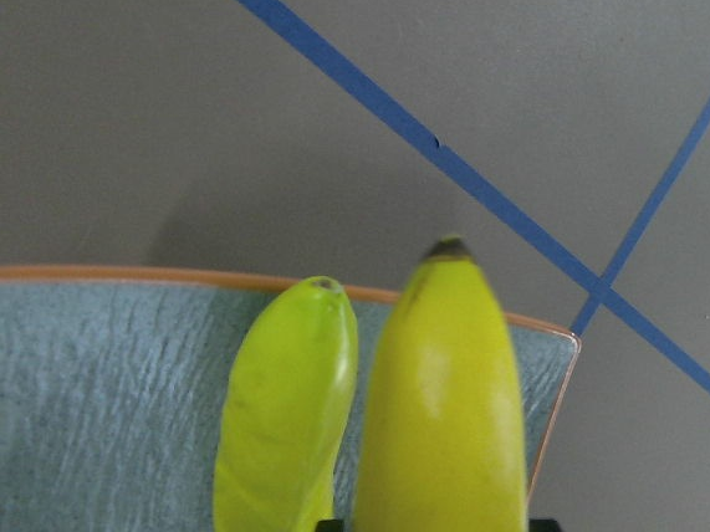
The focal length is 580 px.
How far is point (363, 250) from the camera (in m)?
0.249
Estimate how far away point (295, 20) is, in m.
0.216
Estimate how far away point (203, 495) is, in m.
0.188
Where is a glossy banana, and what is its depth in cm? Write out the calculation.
Location: (294, 369)
Edges: (226, 396), (347, 417)
Apparent span = √((347 - 226)² + (417 - 396)²) = 123 px
Actual span ≈ 3.5 cm
Depth = focal length · actual span / apparent span = 580 · 3.5 / 123 = 16.5 cm
